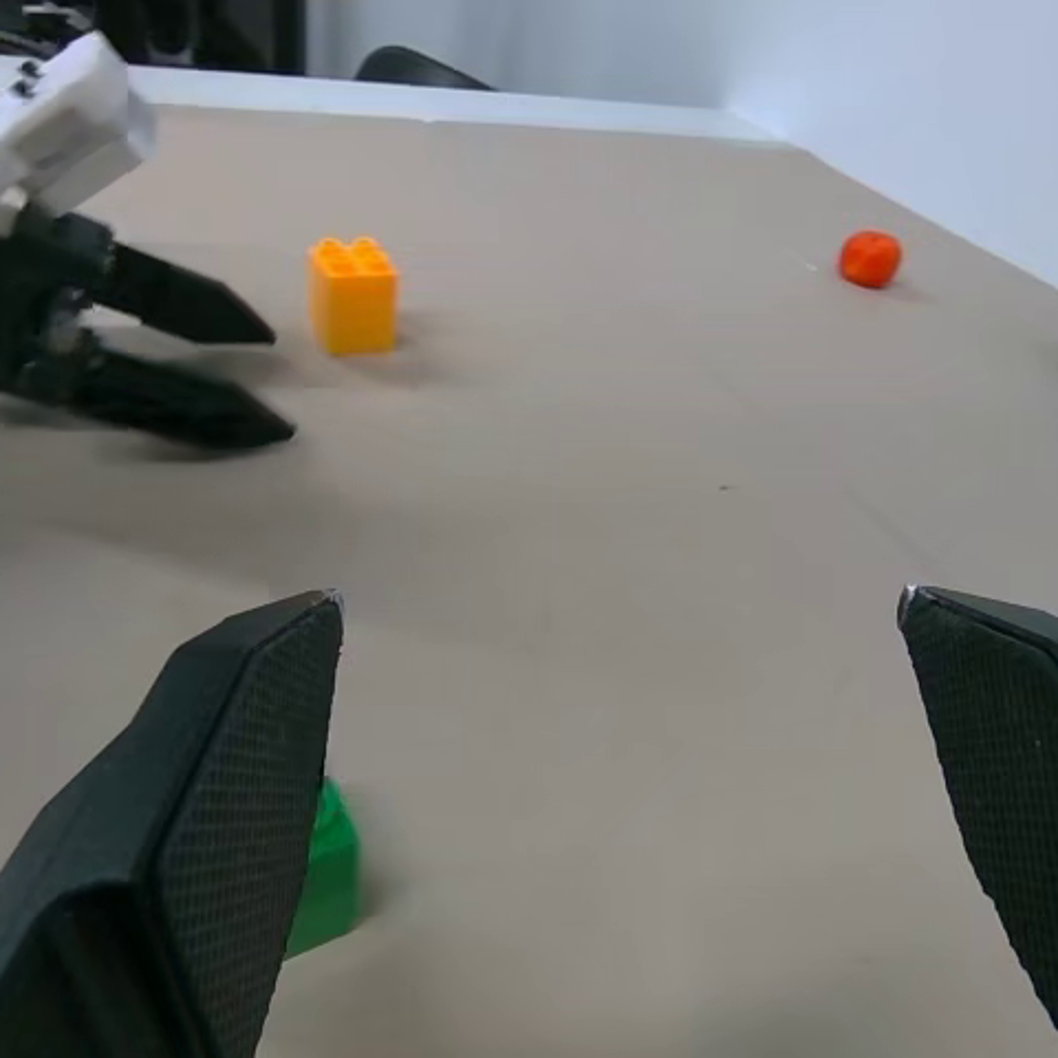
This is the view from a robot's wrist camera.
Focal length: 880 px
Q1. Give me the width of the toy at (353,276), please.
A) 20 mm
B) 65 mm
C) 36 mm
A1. C

